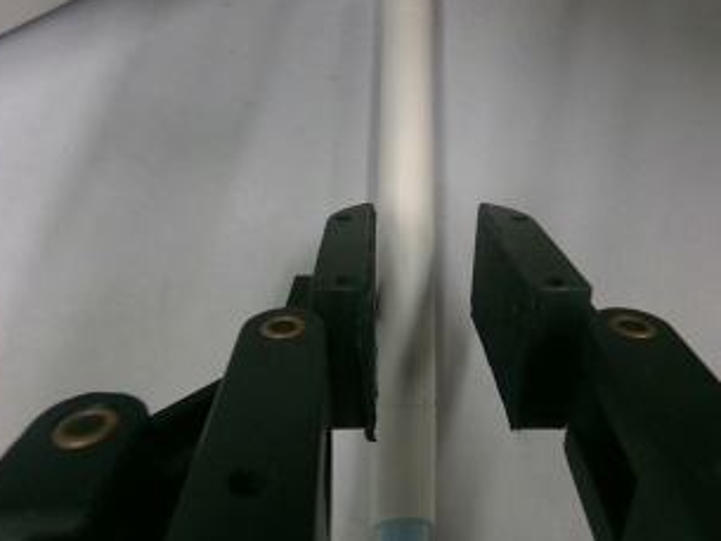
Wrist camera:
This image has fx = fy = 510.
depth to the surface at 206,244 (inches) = 4.7
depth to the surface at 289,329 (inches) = 3.0
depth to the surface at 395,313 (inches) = 4.1
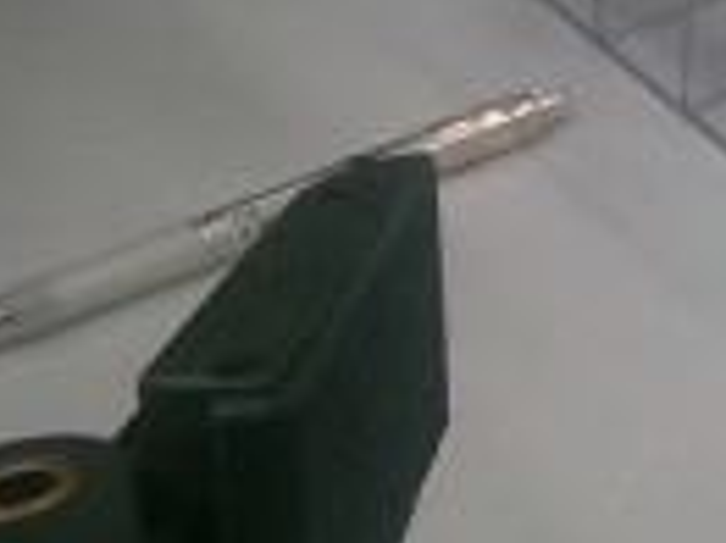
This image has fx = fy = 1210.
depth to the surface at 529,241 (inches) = 10.8
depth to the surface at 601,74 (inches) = 12.6
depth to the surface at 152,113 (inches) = 13.0
